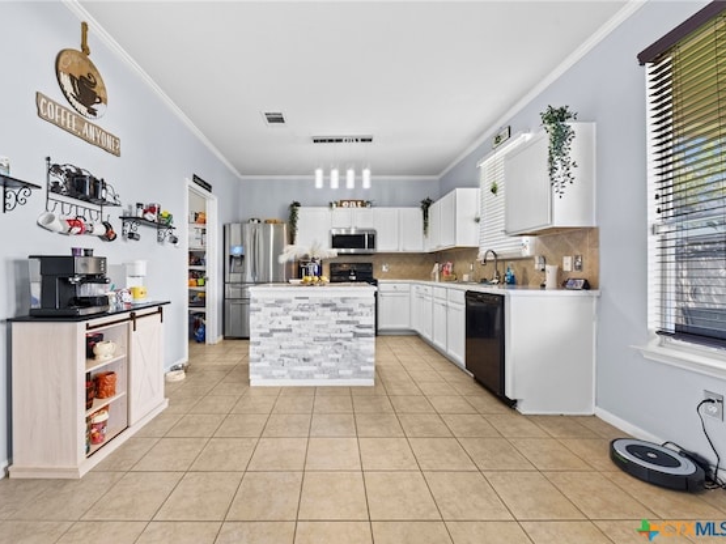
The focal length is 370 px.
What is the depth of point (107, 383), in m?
2.309
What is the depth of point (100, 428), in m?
2.186
